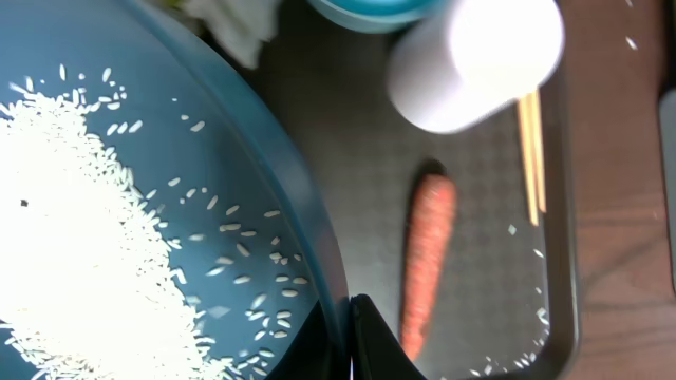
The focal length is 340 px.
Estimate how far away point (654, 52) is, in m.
0.251
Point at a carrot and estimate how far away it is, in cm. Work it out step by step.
Position in the image: (433, 214)
Edge pixels: (406, 263), (440, 270)
Size in pixels = √((440 - 406)² + (270 - 263)²) = 35 px
Physical size ≈ 2.3 cm
Depth = focal length × physical size / size in pixels = 340 × 2.3 / 35 = 22.3 cm
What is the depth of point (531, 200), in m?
0.247
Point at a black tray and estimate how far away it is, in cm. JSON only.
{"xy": [318, 79], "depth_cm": 23.1}
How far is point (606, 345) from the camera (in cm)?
26.3
